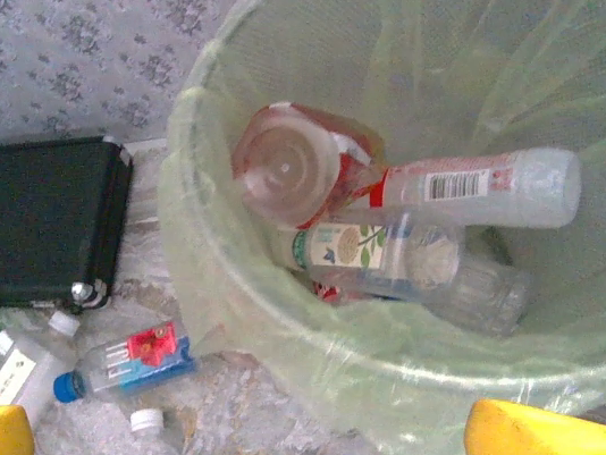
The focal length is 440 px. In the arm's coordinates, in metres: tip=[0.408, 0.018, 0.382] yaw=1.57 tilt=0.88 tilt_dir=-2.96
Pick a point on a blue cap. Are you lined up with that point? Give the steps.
Blue cap: at (67, 384)
Where the gripper would land, going straight down: (331, 447)
Offset right in the image ≈ -0.260 m
Offset up in the image ≈ 0.065 m
Image right, in the arm's axes = (cos(yaw), sin(yaw)) = (cos(1.57), sin(1.57)) = (0.001, 1.000)
Image up, in the arm's axes = (-sin(yaw), cos(yaw)) = (-1.000, 0.001)
Move = offset right × image right + offset up × image up = -0.260 × (0.001, 1.000) + 0.065 × (-1.000, 0.001) = (-0.065, -0.260) m
Target = tip + move = (0.408, 0.018) + (-0.065, -0.260) = (0.343, -0.242) m
Distance to move = √((-0.065)² + (-0.260)²) = 0.268 m
Lined up (within 0.02 m)? 0.268 ≥ 0.02, so no
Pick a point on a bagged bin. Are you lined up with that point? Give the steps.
Bagged bin: at (471, 69)
Where the gripper would land, going straight down: (331, 447)
Offset right in the image ≈ 0.132 m
Offset up in the image ≈ 0.245 m
Image right, in the arm's axes = (cos(yaw), sin(yaw)) = (cos(1.57), sin(1.57)) = (0.001, 1.000)
Image up, in the arm's axes = (-sin(yaw), cos(yaw)) = (-1.000, 0.001)
Move = offset right × image right + offset up × image up = 0.132 × (0.001, 1.000) + 0.245 × (-1.000, 0.001) = (-0.245, 0.132) m
Target = tip + move = (0.408, 0.018) + (-0.245, 0.132) = (0.163, 0.150) m
Distance to move = √((-0.245)² + 0.132²) = 0.278 m
Lined up (within 0.02 m)? 0.278 ≥ 0.02, so no
